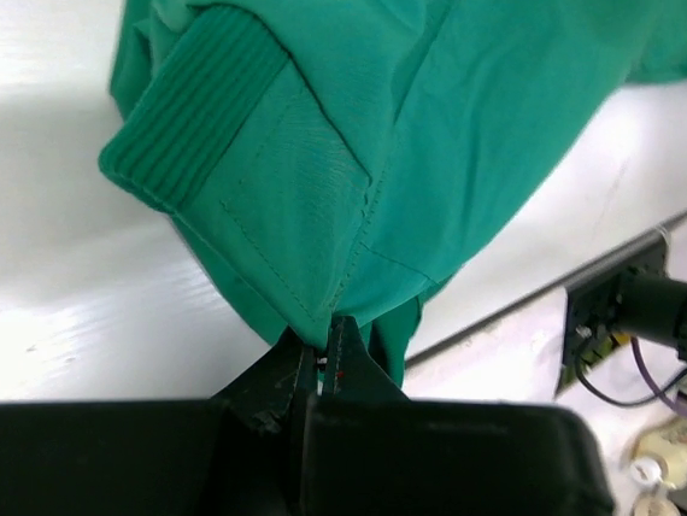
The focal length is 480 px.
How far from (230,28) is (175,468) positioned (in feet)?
0.441

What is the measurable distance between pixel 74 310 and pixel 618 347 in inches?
20.89

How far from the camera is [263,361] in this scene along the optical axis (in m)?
0.100

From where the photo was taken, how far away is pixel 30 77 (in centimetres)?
15.3

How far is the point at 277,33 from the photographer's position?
0.145m

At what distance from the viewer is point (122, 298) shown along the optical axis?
18.5cm

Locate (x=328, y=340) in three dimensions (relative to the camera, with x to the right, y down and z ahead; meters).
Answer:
(-0.004, 0.020, 0.116)

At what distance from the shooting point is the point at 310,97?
0.498 feet

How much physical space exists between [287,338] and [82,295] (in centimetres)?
10.4

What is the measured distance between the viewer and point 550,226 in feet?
1.215

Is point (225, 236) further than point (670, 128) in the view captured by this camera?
No

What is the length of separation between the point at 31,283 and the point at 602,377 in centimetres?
53.2

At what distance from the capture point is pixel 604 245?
0.438m

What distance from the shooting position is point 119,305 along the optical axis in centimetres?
18.5

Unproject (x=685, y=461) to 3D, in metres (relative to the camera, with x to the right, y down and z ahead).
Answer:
(0.440, 0.262, 0.595)

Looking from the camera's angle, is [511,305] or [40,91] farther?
[511,305]

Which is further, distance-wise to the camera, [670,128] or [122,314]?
[670,128]
